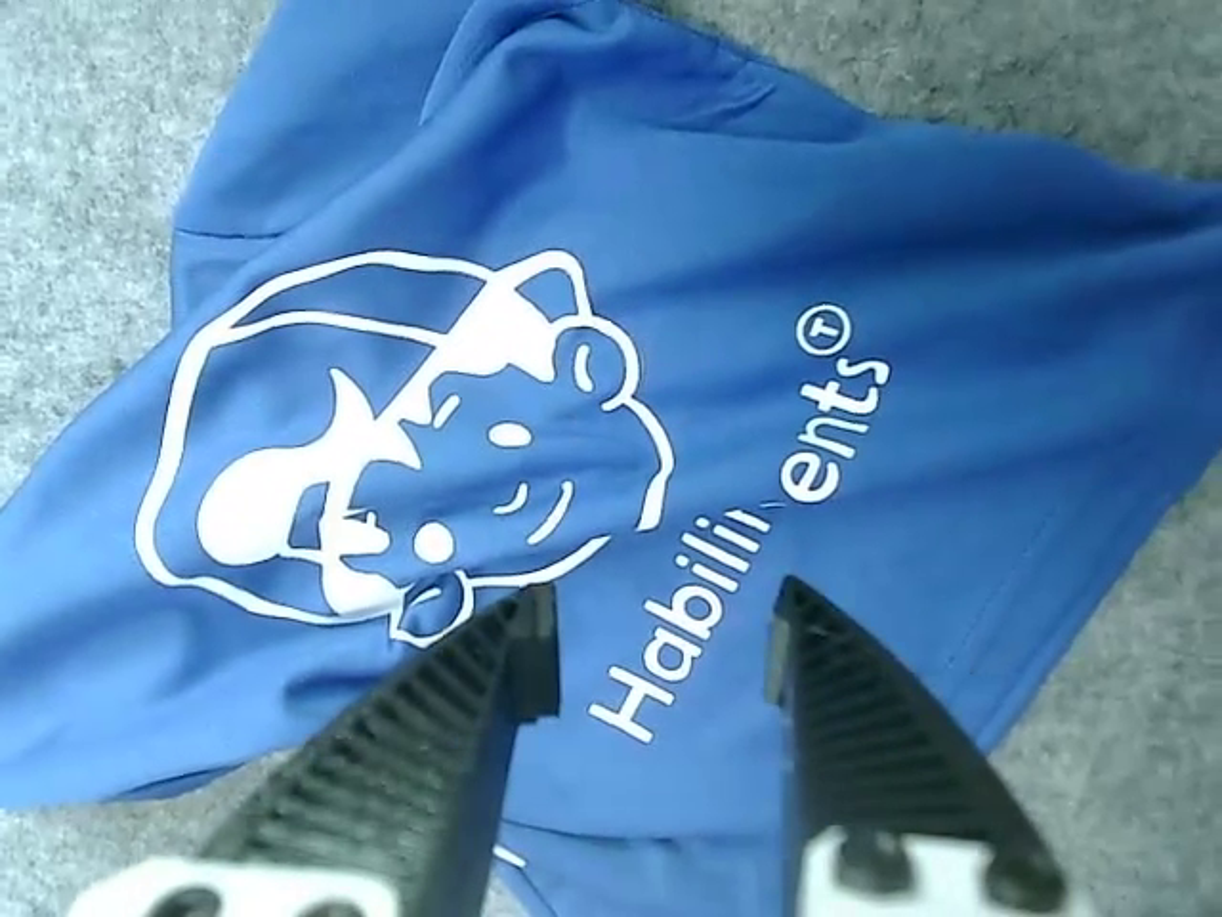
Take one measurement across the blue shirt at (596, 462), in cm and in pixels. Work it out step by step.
Actual size ≈ 24.8 cm
Opposite edges: (132, 367), (1119, 571)
Apparent size = √((1119 - 132)² + (571 - 367)²) = 1008 px
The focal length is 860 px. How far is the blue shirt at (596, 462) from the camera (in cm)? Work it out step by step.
Depth = focal length · actual size / apparent size = 860 · 24.8 / 1008 = 21.2 cm
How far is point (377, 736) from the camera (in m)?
0.096
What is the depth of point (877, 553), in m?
0.221
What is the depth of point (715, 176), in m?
0.202
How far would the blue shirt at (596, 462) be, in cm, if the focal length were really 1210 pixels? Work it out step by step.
Depth = focal length · actual size / apparent size = 1210 · 24.8 / 1008 = 29.8 cm
